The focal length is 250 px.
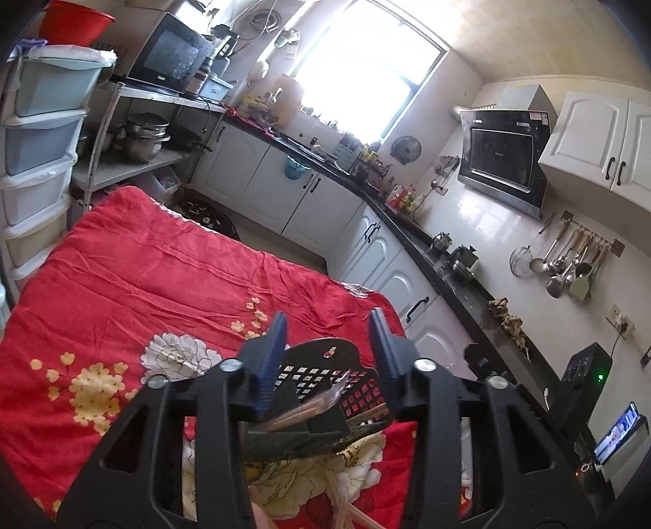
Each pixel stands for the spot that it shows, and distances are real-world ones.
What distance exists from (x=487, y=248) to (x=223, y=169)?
187.8cm

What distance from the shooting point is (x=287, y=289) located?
1.710ft

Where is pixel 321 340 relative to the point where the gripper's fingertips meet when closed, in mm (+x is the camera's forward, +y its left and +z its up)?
(93, 3, -40)

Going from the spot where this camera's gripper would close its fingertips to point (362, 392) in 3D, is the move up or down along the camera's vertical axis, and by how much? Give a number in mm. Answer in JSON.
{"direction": "down", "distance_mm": 133}

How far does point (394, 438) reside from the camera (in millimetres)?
328

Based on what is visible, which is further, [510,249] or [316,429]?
[510,249]

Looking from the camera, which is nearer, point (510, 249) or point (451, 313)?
point (451, 313)

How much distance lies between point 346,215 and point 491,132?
4.130 feet

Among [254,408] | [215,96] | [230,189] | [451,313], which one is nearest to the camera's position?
[254,408]

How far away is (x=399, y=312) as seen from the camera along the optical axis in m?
0.980

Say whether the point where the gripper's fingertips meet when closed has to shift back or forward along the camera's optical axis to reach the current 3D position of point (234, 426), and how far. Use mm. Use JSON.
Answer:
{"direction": "back", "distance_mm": 72}

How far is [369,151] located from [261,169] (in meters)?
1.063

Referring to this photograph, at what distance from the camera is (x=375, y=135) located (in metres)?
2.227

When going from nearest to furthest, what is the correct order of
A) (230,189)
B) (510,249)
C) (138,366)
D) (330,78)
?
(138,366), (510,249), (230,189), (330,78)

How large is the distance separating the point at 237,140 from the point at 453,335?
1745 millimetres

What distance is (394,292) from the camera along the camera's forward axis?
1.070 metres

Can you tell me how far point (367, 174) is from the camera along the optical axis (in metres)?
2.196

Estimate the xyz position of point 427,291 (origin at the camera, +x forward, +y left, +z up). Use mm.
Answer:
(889, -385, -121)

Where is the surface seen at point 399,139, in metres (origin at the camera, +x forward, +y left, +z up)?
(2.119, -0.710, 1.138)

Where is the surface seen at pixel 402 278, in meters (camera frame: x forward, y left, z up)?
(1.066, -0.341, -0.081)

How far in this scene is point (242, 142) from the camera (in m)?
1.593

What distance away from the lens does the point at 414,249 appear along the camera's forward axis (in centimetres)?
104.7

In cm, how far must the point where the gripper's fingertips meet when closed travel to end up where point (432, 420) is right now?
8.3

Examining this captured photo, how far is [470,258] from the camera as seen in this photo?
1287mm

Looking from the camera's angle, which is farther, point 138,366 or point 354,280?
point 354,280

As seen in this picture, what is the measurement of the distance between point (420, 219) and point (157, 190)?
1997mm

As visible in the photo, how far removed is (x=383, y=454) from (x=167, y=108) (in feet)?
6.624
